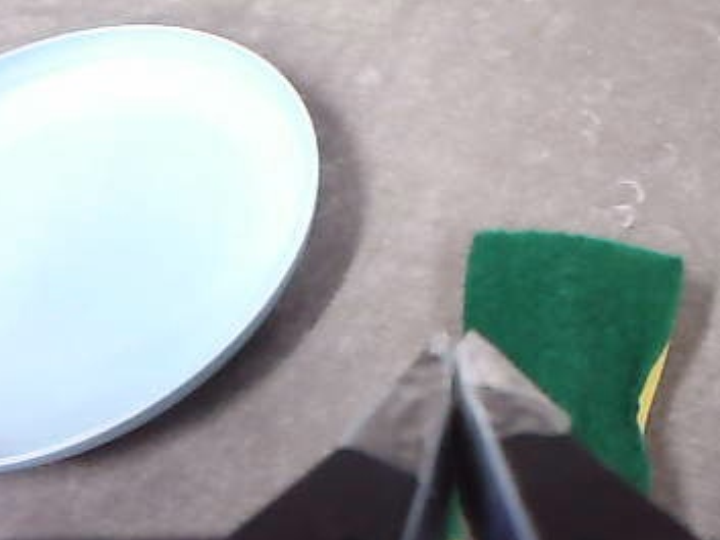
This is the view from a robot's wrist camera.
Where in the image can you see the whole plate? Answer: (41, 241)
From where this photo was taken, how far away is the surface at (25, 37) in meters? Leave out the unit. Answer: 0.453
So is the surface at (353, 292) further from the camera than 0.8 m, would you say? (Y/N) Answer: N
